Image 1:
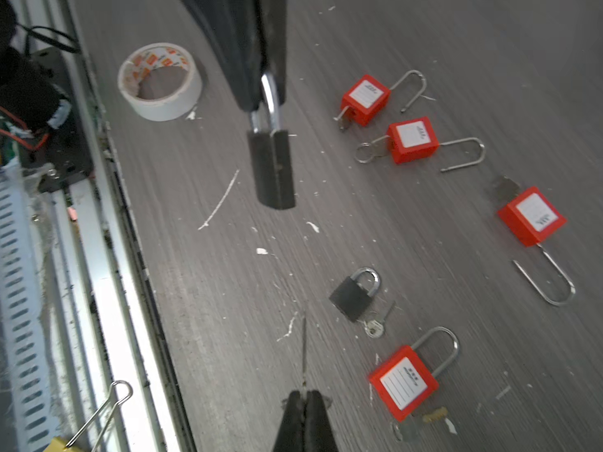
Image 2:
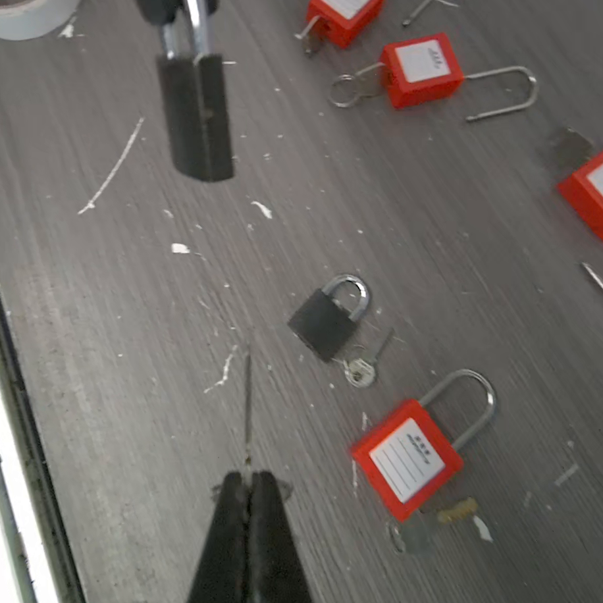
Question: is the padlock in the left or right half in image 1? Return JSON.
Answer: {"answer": "right"}

